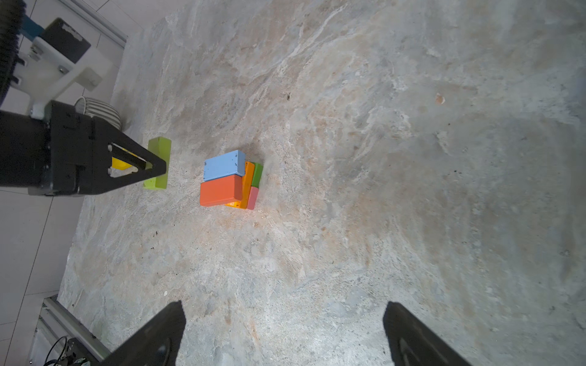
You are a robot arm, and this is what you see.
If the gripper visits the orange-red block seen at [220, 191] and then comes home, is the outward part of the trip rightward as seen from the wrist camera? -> no
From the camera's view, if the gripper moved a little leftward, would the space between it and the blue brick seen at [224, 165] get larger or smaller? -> smaller
